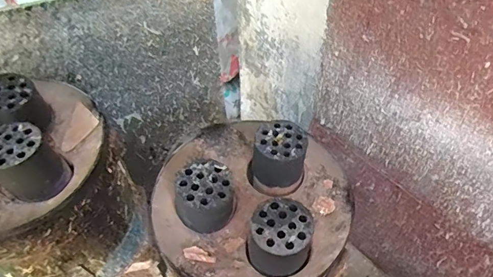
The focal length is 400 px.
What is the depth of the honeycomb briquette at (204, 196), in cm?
70.4
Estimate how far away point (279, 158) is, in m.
0.73
